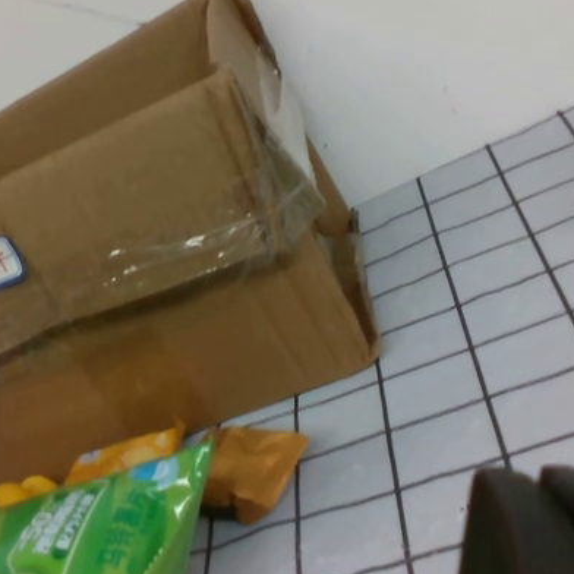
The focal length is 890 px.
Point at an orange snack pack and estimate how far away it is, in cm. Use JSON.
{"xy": [158, 440], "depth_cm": 47.3}
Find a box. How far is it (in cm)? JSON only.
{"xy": [123, 259], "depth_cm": 41.8}
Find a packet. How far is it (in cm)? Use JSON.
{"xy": [90, 554], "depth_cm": 30.9}
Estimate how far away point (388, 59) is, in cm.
56.1
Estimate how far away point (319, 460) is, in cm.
42.9
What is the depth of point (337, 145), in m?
0.594
